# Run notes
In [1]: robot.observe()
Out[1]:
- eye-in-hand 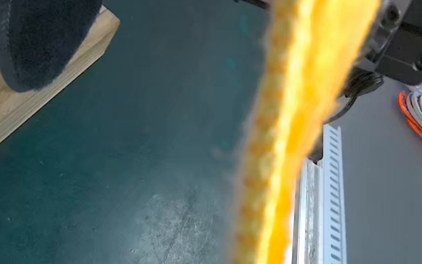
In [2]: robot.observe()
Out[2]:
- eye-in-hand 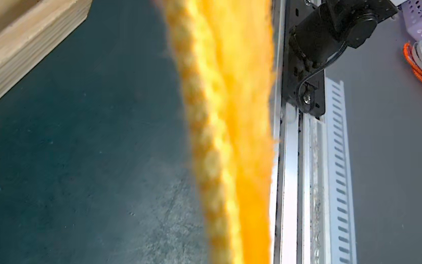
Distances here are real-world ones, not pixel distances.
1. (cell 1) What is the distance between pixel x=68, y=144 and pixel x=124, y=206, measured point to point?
About 6.7 cm
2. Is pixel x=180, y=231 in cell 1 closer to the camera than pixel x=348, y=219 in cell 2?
Yes
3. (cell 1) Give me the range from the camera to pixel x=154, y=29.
About 39.5 cm
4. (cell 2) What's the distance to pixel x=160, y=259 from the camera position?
About 29.0 cm
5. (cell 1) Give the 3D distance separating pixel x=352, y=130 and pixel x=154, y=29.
About 34.5 cm
